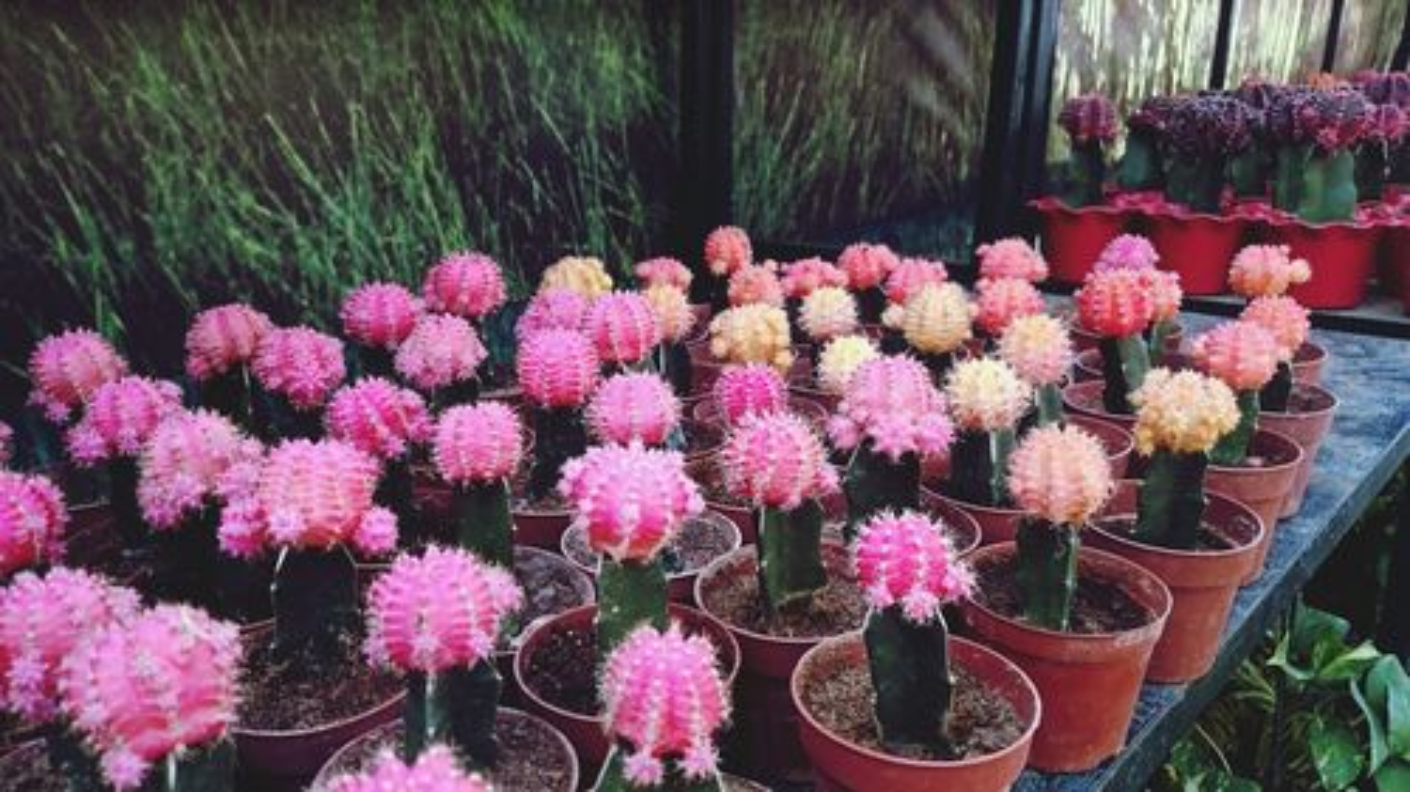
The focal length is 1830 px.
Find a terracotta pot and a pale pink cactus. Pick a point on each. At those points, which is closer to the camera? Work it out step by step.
Terracotta pot: pixel (1078, 663), depth ~ 65.2 cm
Pale pink cactus: pixel (305, 500), depth ~ 58.9 cm
Depths: 58.9 < 65.2
Closer: pale pink cactus
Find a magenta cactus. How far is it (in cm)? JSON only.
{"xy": [664, 706], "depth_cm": 50.8}
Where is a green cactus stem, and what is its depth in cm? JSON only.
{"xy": [909, 683], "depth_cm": 59.8}
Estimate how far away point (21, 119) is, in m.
0.812
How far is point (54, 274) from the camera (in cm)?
83.8
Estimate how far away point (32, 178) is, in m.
0.822
